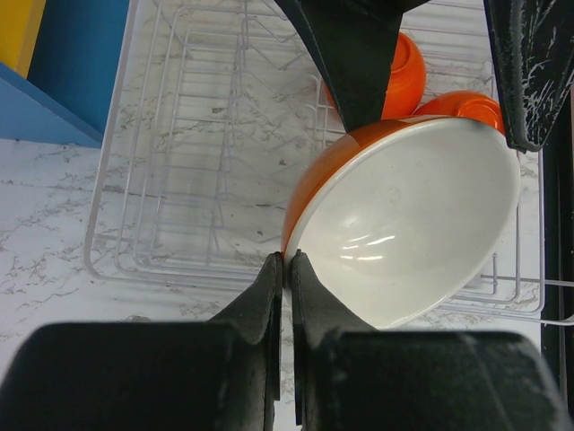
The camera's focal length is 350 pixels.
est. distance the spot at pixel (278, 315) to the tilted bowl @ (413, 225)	12.3 centimetres
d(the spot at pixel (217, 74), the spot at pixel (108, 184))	18.2 centimetres
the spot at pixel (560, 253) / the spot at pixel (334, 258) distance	35.8 centimetres
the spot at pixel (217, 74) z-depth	42.4 centimetres
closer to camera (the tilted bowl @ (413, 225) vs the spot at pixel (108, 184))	the tilted bowl @ (413, 225)
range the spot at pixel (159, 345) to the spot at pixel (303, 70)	43.6 centimetres
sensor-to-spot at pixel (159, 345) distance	3.4 centimetres
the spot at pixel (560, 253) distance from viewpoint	39.6 centimetres
